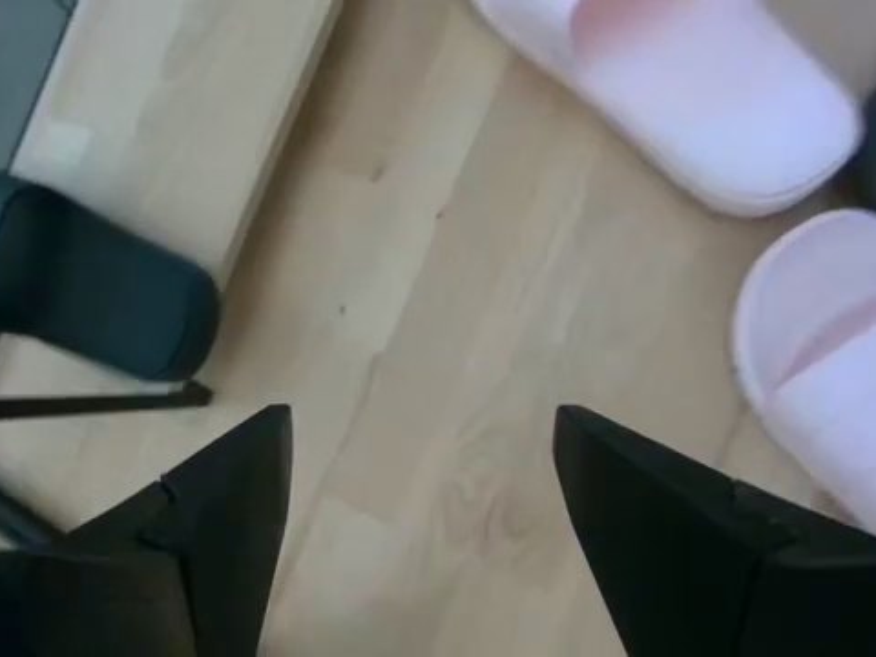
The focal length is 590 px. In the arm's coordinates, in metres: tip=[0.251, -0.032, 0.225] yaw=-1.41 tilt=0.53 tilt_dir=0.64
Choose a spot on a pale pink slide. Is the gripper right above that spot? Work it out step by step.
Pale pink slide: at (844, 322)
Spot straight below the gripper: (508, 414)
Offset right in the image: about 0.159 m
Offset up in the image: about 0.043 m
Image right, in the arm's axes = (cos(yaw), sin(yaw)) = (cos(-1.41), sin(-1.41)) = (0.160, -0.987)
Image up, in the arm's axes = (-sin(yaw), cos(yaw)) = (0.987, 0.160)
Move = offset right * image right + offset up * image up = 0.159 * (0.160, -0.987) + 0.043 * (0.987, 0.160) = (0.068, -0.150) m
Target = tip + move = (0.251, -0.032) + (0.068, -0.150) = (0.319, -0.182) m
Length of the move = sqrt(0.068^2 + (-0.150)^2) = 0.165 m
Lined up (within 0.02 m)? 0.165 >= 0.02, so no
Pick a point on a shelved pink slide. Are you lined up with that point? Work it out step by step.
Shelved pink slide: at (694, 73)
Spot straight below the gripper: (508, 414)
Offset right in the image: about 0.105 m
Offset up in the image: about 0.180 m
Image right, in the arm's axes = (cos(yaw), sin(yaw)) = (cos(-1.41), sin(-1.41)) = (0.160, -0.987)
Image up, in the arm's axes = (-sin(yaw), cos(yaw)) = (0.987, 0.160)
Move = offset right * image right + offset up * image up = 0.105 * (0.160, -0.987) + 0.180 * (0.987, 0.160) = (0.194, -0.075) m
Target = tip + move = (0.251, -0.032) + (0.194, -0.075) = (0.445, -0.107) m
Length of the move = sqrt(0.194^2 + (-0.075)^2) = 0.208 m
Lined up (within 0.02 m)? 0.208 >= 0.02, so no
